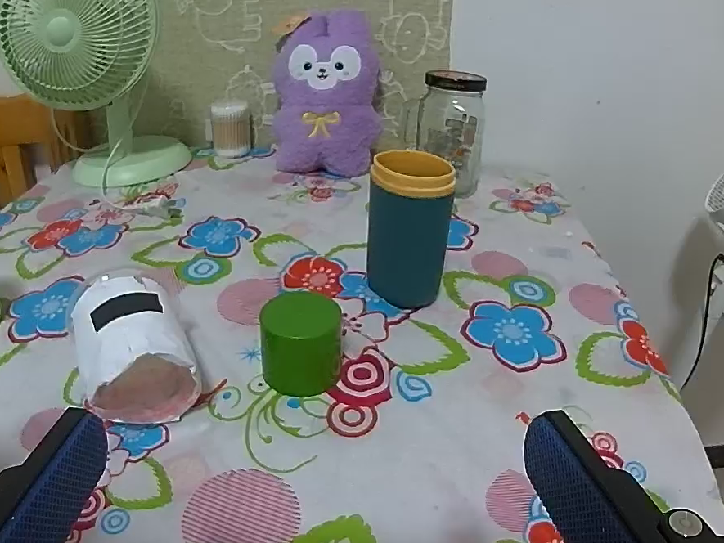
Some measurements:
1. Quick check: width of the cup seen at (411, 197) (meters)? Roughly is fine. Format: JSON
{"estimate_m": 0.06}
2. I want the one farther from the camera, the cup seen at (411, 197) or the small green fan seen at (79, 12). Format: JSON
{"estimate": "small green fan"}
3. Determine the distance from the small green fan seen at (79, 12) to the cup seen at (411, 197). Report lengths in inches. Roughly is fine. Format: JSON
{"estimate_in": 17}
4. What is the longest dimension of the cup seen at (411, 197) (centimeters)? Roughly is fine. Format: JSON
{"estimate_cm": 12}
